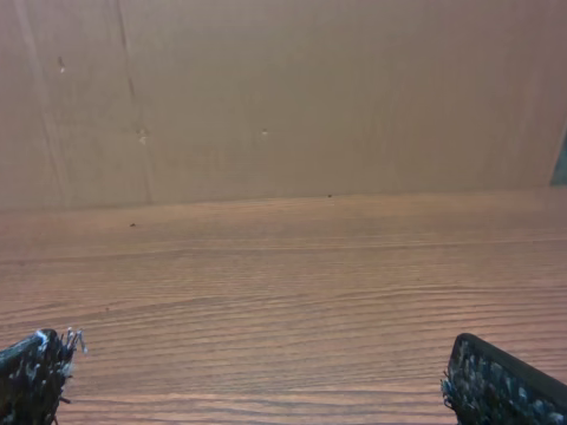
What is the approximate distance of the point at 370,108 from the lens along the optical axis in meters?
0.588

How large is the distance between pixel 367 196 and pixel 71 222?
0.475 metres

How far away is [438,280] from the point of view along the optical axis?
1.394 feet

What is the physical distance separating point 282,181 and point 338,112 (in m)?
0.138

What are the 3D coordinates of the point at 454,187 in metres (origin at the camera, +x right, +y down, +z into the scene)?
(0.282, -0.042, 0.648)

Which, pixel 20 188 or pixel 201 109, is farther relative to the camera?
pixel 20 188

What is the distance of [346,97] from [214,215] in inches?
10.58

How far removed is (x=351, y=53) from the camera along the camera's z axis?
55.4 cm

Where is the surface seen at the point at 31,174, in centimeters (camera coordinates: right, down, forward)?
(-41.4, -6.3, 60.6)

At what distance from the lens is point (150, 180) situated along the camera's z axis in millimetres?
619

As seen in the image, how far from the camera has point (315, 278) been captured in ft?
1.425

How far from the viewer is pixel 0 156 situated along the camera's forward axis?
59.1cm

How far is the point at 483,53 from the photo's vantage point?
56.2cm

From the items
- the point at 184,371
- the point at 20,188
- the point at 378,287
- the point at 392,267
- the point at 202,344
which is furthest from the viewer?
the point at 20,188

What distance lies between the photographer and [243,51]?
1.790ft

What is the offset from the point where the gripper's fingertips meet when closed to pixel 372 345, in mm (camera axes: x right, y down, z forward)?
(83, 83, 247)

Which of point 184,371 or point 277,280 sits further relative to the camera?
point 277,280

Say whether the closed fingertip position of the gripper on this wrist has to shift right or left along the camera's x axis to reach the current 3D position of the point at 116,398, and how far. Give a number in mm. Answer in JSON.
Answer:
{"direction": "left", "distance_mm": 127}

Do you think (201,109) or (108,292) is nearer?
(108,292)

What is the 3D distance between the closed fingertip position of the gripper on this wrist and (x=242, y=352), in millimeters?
260

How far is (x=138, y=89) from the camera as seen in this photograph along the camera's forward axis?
0.560m

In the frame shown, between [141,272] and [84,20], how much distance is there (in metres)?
0.363

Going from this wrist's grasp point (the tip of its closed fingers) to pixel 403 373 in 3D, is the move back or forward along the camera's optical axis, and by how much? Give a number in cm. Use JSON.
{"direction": "forward", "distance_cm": 21.9}

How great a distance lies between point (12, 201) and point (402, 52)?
0.668 metres

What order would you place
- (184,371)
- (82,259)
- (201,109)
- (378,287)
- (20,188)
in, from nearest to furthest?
(184,371), (378,287), (82,259), (201,109), (20,188)

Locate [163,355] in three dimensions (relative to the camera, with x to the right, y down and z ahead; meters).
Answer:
(-0.106, 0.127, 0.334)

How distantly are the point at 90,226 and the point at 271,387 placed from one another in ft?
1.329
